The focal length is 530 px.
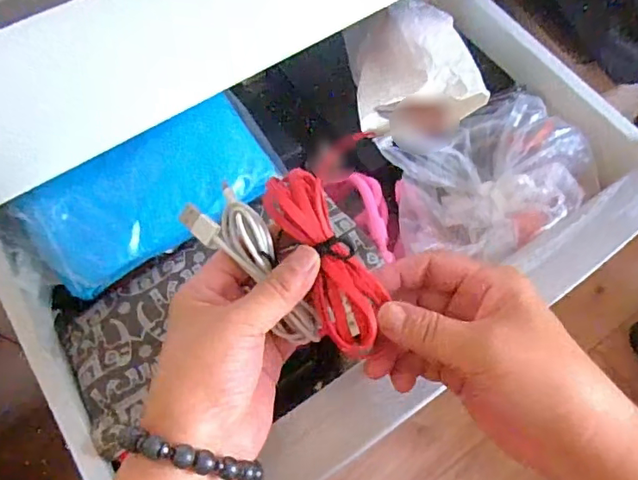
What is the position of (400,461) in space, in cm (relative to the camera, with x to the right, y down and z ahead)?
(11.4, 30.9, 74.5)

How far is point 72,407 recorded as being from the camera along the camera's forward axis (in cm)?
37.7

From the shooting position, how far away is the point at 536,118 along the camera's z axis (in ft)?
1.58

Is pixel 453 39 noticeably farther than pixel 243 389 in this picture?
Yes

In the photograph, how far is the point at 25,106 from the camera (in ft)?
1.38

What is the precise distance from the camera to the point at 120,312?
411 millimetres

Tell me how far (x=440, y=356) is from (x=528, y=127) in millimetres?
297

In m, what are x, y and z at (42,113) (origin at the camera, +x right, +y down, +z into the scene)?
(-0.224, -0.102, 0.433)

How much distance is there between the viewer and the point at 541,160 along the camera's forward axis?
0.46 meters

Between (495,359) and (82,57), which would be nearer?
(495,359)

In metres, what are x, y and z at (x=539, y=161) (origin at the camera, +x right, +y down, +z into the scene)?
(0.189, -0.068, 0.458)

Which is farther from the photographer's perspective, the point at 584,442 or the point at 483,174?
the point at 483,174

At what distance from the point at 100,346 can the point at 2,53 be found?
22.5cm

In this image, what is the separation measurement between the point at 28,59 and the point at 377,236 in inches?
12.01

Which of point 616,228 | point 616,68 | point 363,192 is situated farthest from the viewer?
point 616,68

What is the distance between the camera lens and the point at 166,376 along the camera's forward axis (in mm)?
246

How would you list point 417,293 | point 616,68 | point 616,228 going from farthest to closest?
point 616,68 > point 616,228 > point 417,293

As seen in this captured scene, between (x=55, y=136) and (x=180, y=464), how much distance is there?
332mm

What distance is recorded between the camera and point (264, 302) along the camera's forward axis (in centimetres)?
26.2

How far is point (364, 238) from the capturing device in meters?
0.44

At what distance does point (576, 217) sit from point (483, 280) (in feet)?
0.57

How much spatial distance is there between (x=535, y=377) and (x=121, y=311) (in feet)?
0.99

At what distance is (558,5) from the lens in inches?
21.88
